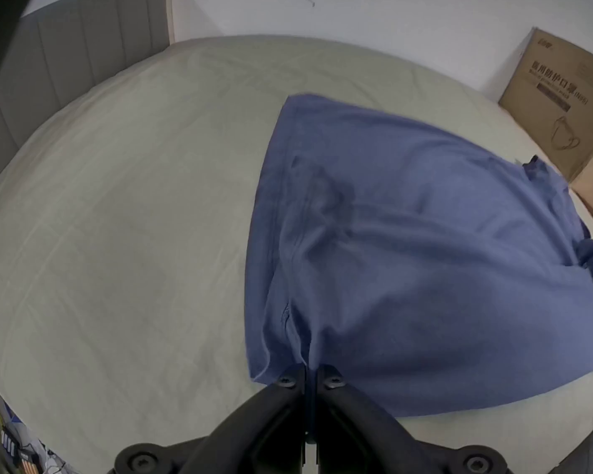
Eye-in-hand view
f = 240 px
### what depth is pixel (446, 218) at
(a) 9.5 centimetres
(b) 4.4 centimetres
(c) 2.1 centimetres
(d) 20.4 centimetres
d

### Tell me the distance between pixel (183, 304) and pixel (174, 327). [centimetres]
1.5 centimetres.

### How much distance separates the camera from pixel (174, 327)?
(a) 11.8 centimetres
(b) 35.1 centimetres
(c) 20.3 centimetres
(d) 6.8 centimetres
a

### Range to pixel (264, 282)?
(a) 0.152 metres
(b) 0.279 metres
a

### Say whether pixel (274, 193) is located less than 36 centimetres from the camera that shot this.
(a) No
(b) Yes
b

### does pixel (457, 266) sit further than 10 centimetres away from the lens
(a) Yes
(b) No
a

